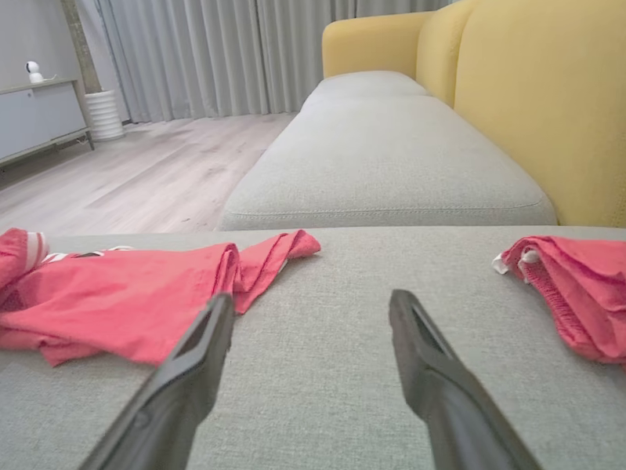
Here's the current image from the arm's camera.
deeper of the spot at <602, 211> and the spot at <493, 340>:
the spot at <602, 211>
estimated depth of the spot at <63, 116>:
260.3 centimeters
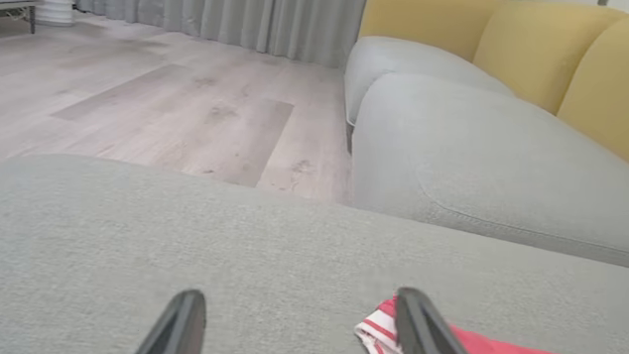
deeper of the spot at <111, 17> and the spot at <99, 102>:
the spot at <111, 17>
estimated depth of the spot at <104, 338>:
22.9 centimeters
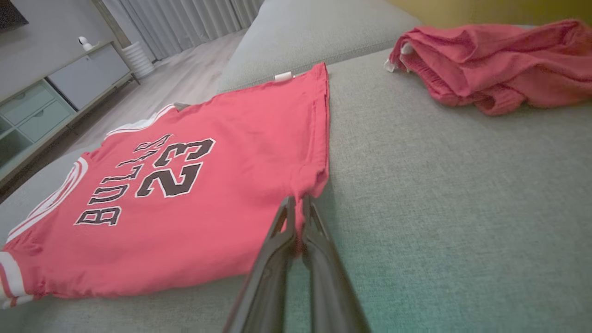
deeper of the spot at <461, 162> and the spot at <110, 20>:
the spot at <110, 20>
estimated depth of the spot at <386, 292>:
12.8 centimeters
